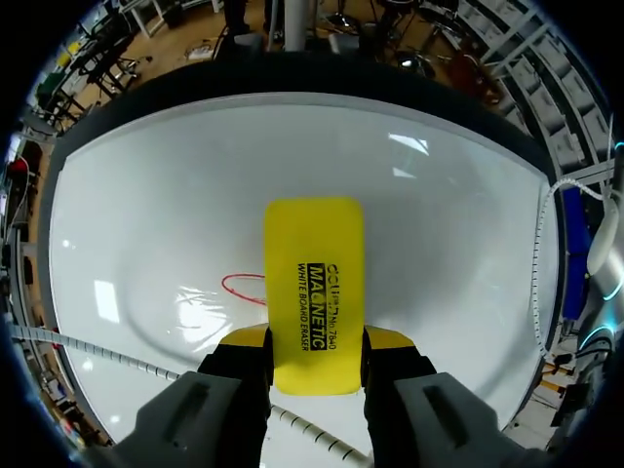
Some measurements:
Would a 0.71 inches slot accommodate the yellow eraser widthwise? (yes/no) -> No
